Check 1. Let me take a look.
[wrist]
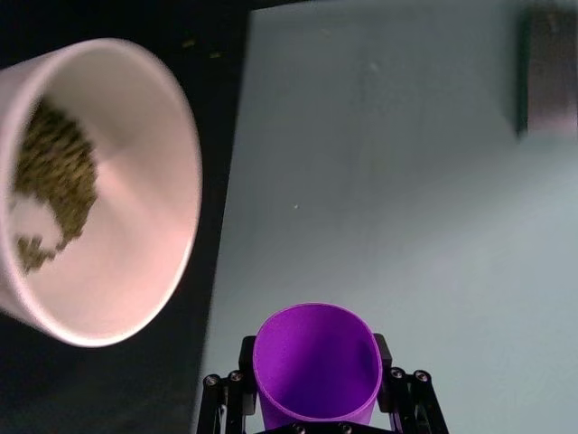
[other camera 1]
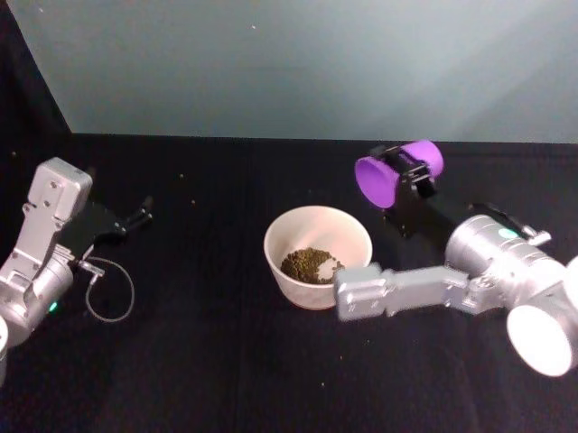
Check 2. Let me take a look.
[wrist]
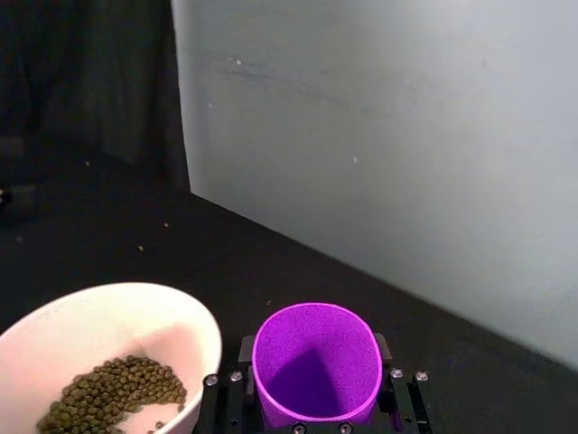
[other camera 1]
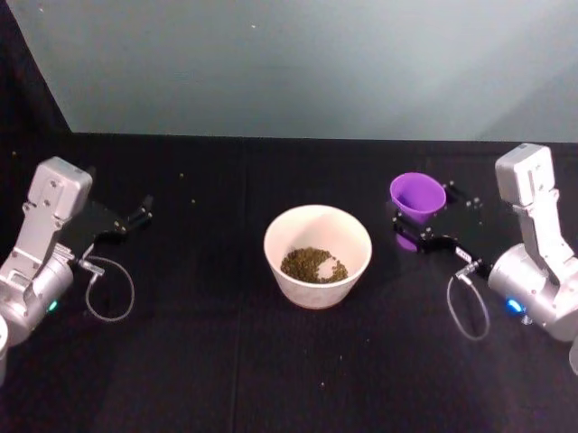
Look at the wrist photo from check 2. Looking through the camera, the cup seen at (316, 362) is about 16.7 cm away.
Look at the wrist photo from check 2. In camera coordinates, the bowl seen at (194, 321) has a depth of 25.8 cm.
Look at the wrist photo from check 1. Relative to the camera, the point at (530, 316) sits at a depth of 65.7 cm.
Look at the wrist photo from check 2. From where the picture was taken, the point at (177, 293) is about 26.9 cm away.
